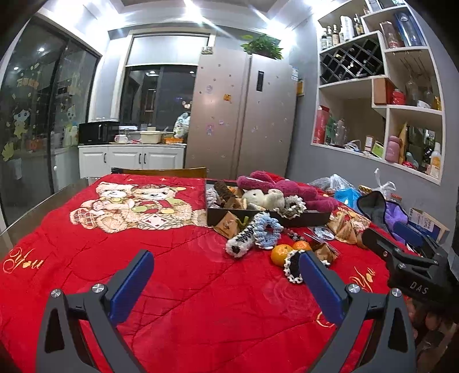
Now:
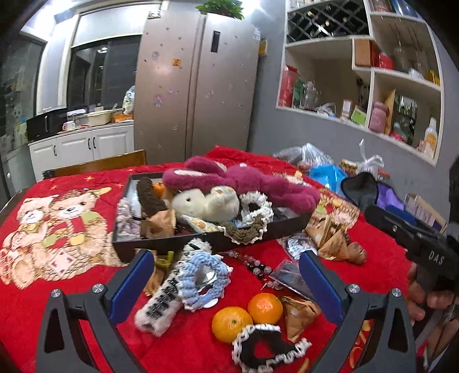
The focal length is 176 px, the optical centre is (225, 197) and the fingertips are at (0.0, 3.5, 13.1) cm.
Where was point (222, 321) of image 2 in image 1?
[278, 248]
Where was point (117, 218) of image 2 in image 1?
[208, 198]
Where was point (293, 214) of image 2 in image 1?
[319, 212]
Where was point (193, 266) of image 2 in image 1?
[263, 219]
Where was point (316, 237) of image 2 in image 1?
[334, 228]
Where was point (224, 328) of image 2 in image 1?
[280, 251]
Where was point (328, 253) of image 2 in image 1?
[341, 237]
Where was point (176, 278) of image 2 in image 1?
[253, 225]
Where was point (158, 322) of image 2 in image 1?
[242, 245]
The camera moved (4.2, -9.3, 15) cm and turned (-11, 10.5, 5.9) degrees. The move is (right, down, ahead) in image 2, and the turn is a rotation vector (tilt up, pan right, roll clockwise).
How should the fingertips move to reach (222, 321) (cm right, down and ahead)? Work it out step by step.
In image 1: (278, 248)
Lens distortion: too large to triangulate
Estimated depth ~ 13.2 cm
Right of the camera ~ -0.3 cm
Down from the camera ~ 11.3 cm
Offset = (right, down, depth) - fingertips = (-0.3, 11.3, 13.2) - (0.0, 3.5, 13.1) = (-0.3, 7.8, 0.1) cm
Would the fingertips close on that exact spot? no
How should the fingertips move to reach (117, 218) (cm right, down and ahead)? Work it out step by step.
In image 1: (208, 198)
Lens distortion: too large to triangulate
Estimated depth ~ 21.3 cm
Right of the camera ~ -15.2 cm
Down from the camera ~ 2.9 cm
Offset = (right, down, depth) - fingertips = (-15.2, 2.9, 21.3) - (0.0, 3.5, 13.1) = (-15.2, -0.6, 8.2) cm
Would the fingertips close on that exact spot? no
